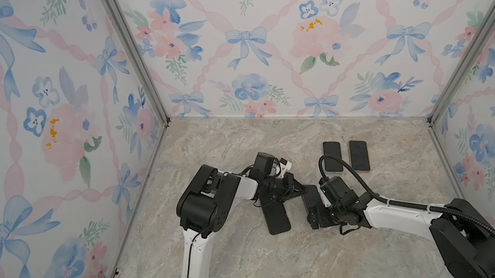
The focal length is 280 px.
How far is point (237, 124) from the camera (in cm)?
121.5
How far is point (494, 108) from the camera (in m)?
0.923
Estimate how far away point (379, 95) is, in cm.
118.5
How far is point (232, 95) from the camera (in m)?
1.177
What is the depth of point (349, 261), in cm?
85.8
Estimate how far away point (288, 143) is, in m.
1.153
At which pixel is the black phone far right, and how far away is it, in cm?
(359, 161), 108.6 cm
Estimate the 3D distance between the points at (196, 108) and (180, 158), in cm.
24.9
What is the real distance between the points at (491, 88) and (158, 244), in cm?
119.9
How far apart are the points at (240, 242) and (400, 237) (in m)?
0.512
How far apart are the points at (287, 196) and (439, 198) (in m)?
0.545
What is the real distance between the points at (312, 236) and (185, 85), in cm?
76.3
